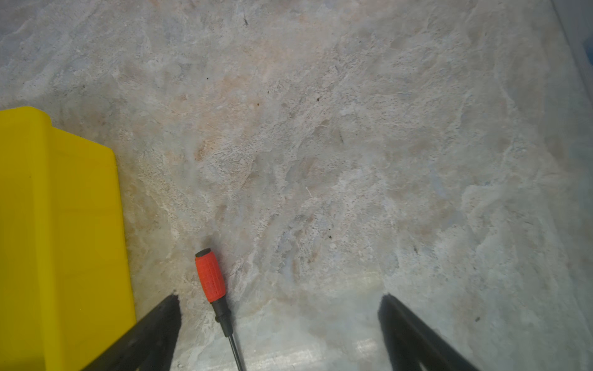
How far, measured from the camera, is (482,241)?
0.209 m

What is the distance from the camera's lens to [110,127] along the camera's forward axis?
218mm

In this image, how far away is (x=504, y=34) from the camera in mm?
232

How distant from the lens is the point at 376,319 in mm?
200

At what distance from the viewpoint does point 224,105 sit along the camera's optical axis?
222mm

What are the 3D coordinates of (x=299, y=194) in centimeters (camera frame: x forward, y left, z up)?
(21.2, -0.2, -0.9)

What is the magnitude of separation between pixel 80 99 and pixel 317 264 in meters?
0.308

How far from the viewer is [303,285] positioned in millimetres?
203

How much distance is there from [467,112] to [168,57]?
319 mm

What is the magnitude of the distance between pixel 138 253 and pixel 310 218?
174 millimetres

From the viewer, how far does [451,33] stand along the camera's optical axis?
23.2 centimetres

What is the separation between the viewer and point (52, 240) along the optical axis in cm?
13.0

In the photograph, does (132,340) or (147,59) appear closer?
(132,340)

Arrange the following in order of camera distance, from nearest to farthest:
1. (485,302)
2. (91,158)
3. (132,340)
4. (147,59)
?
1. (132,340)
2. (91,158)
3. (485,302)
4. (147,59)

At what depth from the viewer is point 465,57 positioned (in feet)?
0.751

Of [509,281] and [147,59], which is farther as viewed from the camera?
[147,59]

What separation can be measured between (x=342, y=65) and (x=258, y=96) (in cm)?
9.4

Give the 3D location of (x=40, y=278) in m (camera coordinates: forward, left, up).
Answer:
(0.126, 0.166, -0.056)

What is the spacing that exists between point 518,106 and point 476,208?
0.105 m

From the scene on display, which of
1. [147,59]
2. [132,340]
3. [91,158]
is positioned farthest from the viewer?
[147,59]

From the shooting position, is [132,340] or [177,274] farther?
[177,274]

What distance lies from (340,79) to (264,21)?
0.104 m

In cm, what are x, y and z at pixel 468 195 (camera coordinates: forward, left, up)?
(21.3, -16.3, -0.9)
